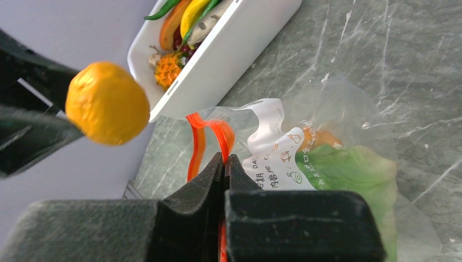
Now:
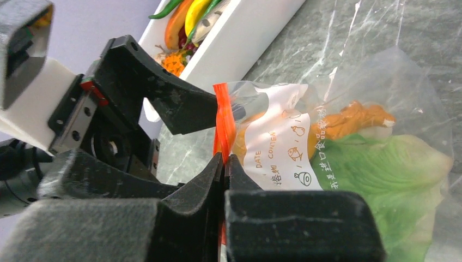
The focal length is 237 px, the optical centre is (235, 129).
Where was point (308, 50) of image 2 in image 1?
[301, 56]
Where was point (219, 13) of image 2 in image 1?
[216, 17]
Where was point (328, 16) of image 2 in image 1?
[320, 24]
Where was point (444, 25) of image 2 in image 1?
[427, 38]
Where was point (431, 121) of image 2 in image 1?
[415, 126]
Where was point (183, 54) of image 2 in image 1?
[179, 55]
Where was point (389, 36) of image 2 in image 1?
[377, 45]
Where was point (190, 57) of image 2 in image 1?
[186, 59]
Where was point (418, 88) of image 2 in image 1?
[403, 95]
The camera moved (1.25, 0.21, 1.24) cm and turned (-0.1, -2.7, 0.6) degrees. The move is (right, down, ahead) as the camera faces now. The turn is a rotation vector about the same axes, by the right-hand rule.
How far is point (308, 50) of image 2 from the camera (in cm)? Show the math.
In image 1: (301, 56)
Lens distortion: small
With the camera's turn undone = (301, 56) rotated by (0.1, 2.7, -0.6) degrees = (312, 54)
Parallax in x = 312 - 308 = 4 px, too small to triangulate
Estimated depth ~ 43.4 cm
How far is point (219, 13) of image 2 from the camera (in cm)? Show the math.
In image 1: (216, 17)
Lens distortion: small
With the camera's turn undone = (216, 17) rotated by (0.1, 2.7, -0.6) degrees = (226, 17)
Parallax in x = 226 - 219 = 7 px, too small to triangulate
Estimated depth ~ 49.5 cm
